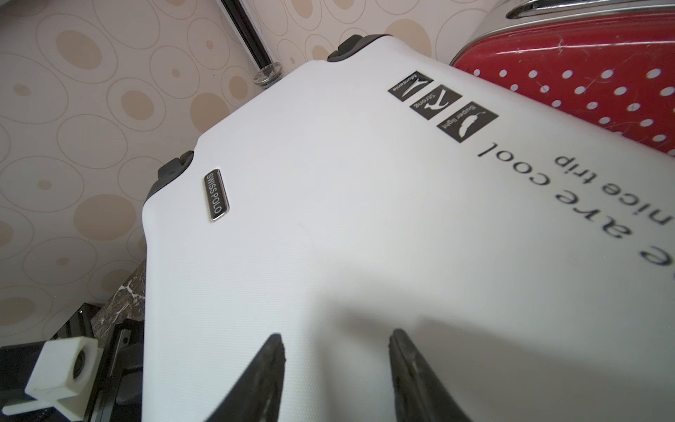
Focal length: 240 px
- end effector to the small black oblong badge at <219, 205> axial (centimetres): 10.2
- gripper-frame in-plane gripper move to the red dotted toaster at <584, 56> (centimetres): 19.7 right and 10.6 up
- jaw alignment to the small black oblong badge at <219, 205> (centimetres): 9.3 left and 0.8 up
- axial distance tip to the red dotted toaster at <584, 56> (centimetres): 15.9
